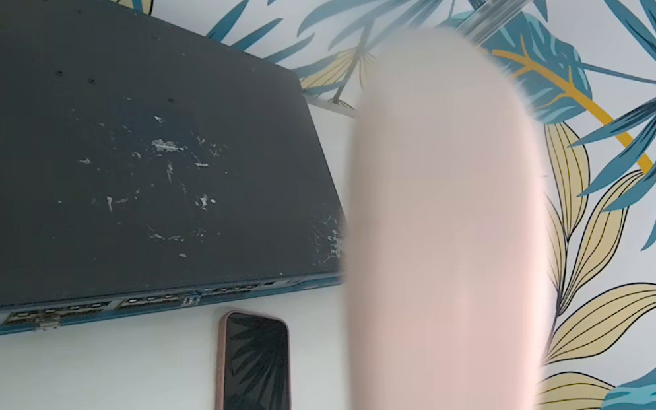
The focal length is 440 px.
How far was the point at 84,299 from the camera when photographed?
35.1 cm

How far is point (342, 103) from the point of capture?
2.713ft

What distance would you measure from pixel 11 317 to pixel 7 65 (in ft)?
0.603

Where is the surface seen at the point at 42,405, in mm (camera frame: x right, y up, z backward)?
(-191, -130, -339)

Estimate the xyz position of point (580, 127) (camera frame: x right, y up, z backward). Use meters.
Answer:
(0.382, 0.111, -0.618)

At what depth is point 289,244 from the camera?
500 mm

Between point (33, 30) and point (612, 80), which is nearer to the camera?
point (33, 30)

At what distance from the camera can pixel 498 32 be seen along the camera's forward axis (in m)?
0.720

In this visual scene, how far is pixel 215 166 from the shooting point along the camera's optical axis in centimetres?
48.4

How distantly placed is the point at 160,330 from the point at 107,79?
0.708 feet

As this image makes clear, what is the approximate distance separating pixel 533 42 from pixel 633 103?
0.184 m

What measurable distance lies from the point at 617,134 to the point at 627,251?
15.9 cm

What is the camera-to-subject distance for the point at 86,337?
0.377 m

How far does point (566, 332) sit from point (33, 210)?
653mm

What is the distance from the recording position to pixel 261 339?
46.1 centimetres

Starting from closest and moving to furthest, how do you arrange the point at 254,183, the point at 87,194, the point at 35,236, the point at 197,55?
the point at 35,236, the point at 87,194, the point at 254,183, the point at 197,55

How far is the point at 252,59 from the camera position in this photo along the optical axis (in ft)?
1.988

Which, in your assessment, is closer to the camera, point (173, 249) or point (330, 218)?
point (173, 249)

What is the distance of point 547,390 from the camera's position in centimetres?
63.8

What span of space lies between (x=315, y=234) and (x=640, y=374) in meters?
0.491

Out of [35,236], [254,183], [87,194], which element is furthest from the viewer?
[254,183]

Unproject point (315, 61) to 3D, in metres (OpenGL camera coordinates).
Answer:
(-0.013, 0.204, -0.711)
